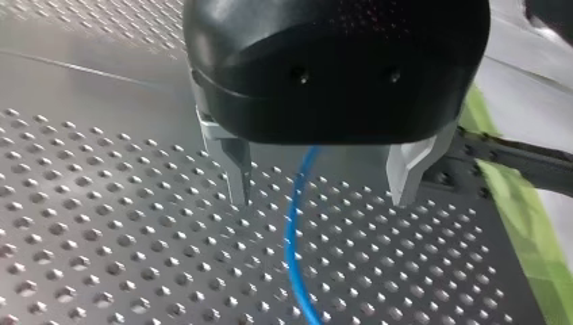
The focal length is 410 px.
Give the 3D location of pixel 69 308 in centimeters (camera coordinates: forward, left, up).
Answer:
(22.2, 11.9, -7.1)

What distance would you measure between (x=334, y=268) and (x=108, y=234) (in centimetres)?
14.9

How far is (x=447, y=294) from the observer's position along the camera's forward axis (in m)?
0.297

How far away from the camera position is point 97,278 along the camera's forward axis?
0.777 feet

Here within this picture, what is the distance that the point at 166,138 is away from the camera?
0.325m

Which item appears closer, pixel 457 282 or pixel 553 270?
pixel 457 282

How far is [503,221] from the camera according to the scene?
0.369 metres

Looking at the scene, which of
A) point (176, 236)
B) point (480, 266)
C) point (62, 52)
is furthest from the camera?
point (62, 52)

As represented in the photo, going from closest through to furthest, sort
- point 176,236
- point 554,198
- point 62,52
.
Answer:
1. point 176,236
2. point 62,52
3. point 554,198

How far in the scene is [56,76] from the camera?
1.110 ft

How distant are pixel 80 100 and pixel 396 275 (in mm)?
278

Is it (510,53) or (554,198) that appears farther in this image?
(510,53)

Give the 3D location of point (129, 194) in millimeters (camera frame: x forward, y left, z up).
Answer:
(280, 110, -13)

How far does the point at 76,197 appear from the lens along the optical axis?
0.268m

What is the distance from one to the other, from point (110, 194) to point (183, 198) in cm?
4.7

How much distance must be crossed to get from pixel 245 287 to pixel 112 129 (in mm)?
162

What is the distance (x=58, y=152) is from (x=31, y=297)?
0.109 m

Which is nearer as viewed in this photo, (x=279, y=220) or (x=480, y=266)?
(x=279, y=220)

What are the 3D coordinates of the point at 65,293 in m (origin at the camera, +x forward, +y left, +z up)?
(0.226, 0.124, -0.065)

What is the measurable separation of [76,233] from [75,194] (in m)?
0.031

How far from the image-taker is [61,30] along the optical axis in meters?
0.382

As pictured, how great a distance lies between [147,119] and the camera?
334mm

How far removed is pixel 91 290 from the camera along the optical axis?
0.231m
